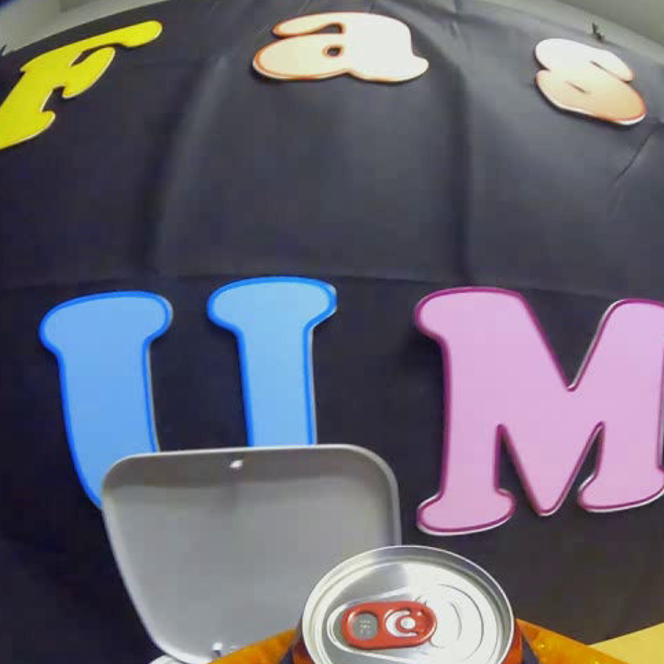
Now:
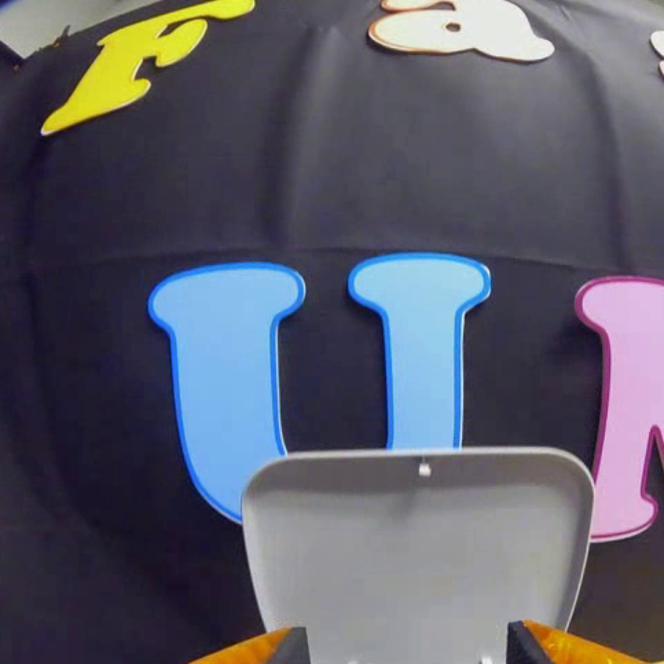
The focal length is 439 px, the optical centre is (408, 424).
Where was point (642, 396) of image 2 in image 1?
[485, 398]
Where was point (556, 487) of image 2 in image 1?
[356, 478]
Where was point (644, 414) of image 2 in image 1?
[488, 414]
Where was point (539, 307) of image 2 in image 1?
[385, 320]
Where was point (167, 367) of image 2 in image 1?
[57, 388]
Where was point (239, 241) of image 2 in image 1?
[116, 271]
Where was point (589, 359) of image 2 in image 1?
[431, 366]
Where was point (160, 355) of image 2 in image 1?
[51, 377]
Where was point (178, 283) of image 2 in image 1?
[64, 311]
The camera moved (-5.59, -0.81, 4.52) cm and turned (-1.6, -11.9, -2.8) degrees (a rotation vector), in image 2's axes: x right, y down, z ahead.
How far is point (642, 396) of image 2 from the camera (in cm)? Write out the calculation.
Match in image 1: (485, 398)
Lens distortion: too large to triangulate
Estimated depth ≈ 41.6 cm
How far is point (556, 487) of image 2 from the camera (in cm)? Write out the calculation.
Match in image 1: (356, 478)
Lens distortion: too large to triangulate
Estimated depth ≈ 24.2 cm
